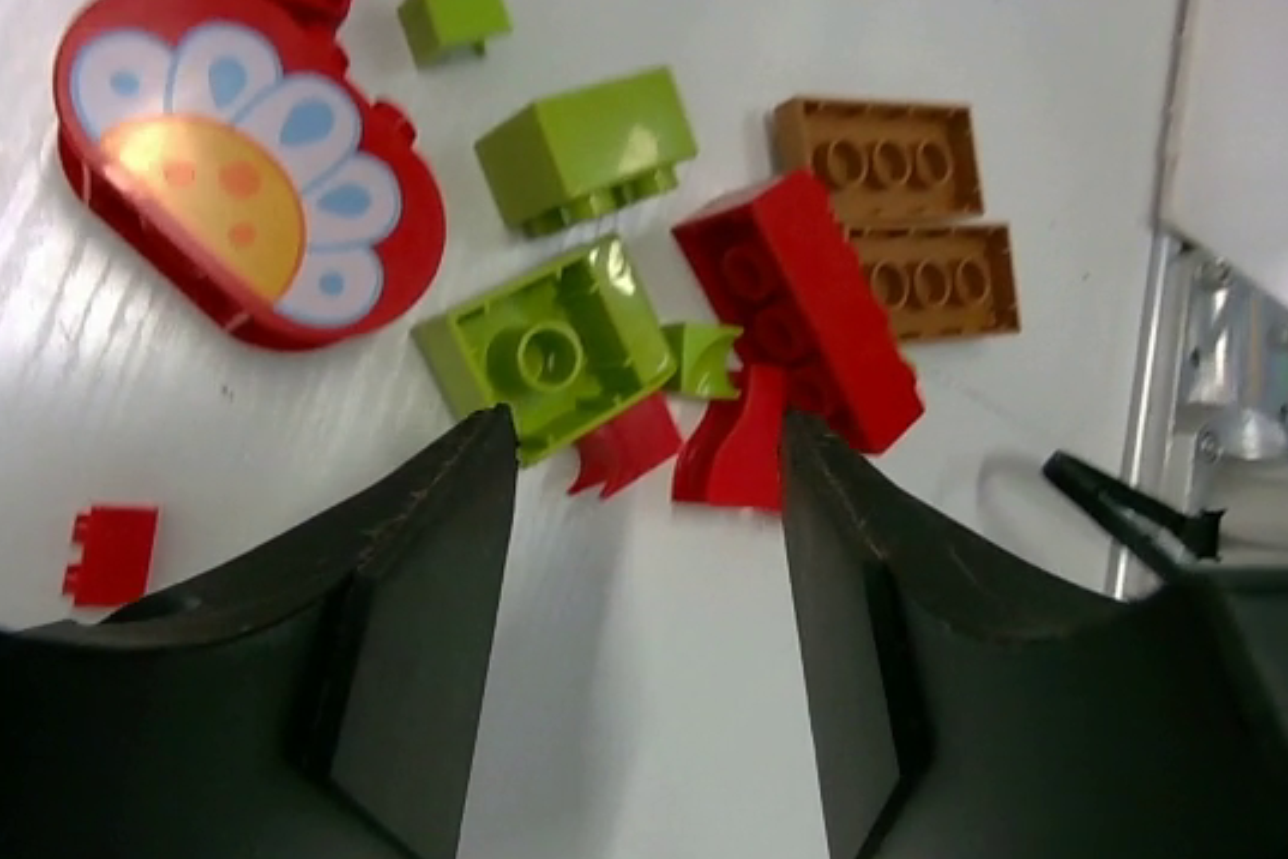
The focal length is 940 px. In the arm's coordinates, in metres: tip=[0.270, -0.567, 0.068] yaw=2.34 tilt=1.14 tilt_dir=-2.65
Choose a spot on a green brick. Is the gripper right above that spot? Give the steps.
Green brick: at (562, 344)
Going straight down, the gripper lands at: (561, 442)
Offset right in the image: about 0.000 m
Offset up in the image: about 0.019 m
Image right, in the arm's axes = (cos(yaw), sin(yaw)) = (cos(2.34), sin(2.34)) = (-0.696, 0.718)
Image up, in the arm's axes = (-sin(yaw), cos(yaw)) = (-0.718, -0.696)
Move = offset right * image right + offset up * image up = 0.000 * (-0.696, 0.718) + 0.019 * (-0.718, -0.696) = (-0.014, -0.013) m
Goal = tip + move = (0.270, -0.567) + (-0.014, -0.013) = (0.256, -0.580) m
Length of the move = sqrt((-0.014)^2 + (-0.013)^2) = 0.019 m
Lined up (within 0.02 m)? 0.019 < 0.02, so yes
